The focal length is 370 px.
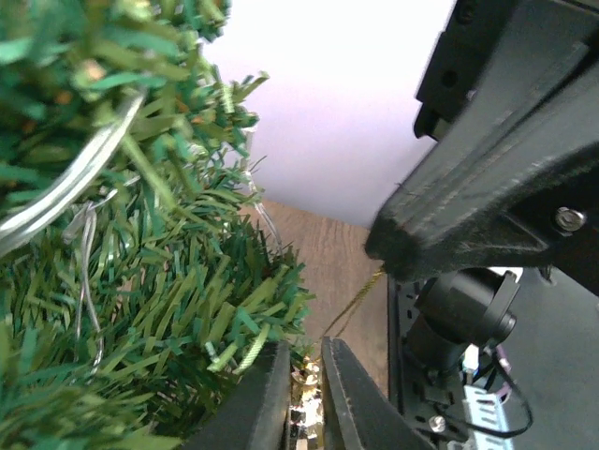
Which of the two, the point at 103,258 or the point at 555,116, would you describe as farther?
the point at 103,258

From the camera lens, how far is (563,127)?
0.074 m

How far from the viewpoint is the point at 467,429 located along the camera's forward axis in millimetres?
379

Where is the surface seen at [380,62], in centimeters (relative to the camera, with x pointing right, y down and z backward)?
(12.1, -26.0, -57.4)

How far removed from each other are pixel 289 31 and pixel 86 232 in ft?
1.786

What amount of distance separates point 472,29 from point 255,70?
1.801ft

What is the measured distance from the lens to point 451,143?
77 mm

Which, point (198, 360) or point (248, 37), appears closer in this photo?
point (198, 360)

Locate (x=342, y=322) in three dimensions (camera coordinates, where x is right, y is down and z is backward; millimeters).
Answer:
(50, 122, -472)

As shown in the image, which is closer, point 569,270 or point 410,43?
point 569,270

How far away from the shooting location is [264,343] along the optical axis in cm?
8.9

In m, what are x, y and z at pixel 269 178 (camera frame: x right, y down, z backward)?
(-0.066, -0.096, -0.712)

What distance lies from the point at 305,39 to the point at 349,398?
1.981 ft

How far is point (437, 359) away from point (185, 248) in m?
0.350

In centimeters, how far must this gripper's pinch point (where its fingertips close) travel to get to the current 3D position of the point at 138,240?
8.3

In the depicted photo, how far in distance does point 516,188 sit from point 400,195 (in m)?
0.022

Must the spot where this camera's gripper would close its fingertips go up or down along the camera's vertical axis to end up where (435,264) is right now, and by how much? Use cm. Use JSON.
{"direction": "up", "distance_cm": 2.7}

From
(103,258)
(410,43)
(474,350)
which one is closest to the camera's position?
(103,258)

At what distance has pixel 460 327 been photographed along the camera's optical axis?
1.176 feet

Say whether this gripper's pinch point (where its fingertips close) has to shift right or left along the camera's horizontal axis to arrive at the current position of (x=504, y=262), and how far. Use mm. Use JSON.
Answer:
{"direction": "right", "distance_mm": 57}

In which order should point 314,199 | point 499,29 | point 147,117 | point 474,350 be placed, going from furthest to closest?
point 314,199, point 474,350, point 499,29, point 147,117

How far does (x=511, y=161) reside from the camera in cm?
7.2

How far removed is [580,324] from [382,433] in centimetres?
67.9

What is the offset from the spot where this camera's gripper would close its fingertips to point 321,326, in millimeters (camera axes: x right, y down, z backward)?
(22, 88, -365)

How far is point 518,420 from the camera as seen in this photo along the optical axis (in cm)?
40.8

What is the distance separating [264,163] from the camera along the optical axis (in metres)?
0.698

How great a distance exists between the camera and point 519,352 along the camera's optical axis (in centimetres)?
49.4
